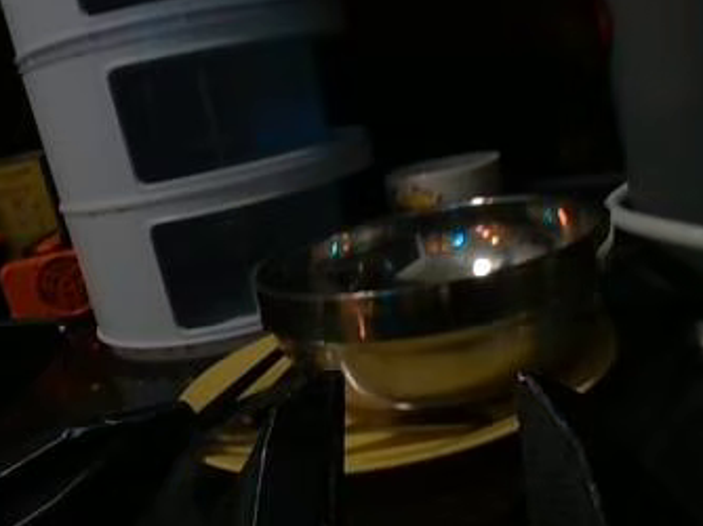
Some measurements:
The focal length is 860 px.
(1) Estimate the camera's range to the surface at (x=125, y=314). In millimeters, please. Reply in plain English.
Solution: The surface at (x=125, y=314) appears at a camera distance of 572 mm.
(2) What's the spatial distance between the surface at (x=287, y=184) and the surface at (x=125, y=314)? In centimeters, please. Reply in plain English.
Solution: The distance from the surface at (x=287, y=184) to the surface at (x=125, y=314) is 14.3 cm.
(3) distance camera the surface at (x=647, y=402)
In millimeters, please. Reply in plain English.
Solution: The camera sees the surface at (x=647, y=402) at a depth of 428 mm.
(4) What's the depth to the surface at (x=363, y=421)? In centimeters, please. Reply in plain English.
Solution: The estimated depth of the surface at (x=363, y=421) from the camera is 36.6 cm.
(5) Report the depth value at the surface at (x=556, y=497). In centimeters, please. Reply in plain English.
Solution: The camera sees the surface at (x=556, y=497) at a depth of 9.2 cm.
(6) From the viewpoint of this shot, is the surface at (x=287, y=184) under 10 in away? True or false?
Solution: false
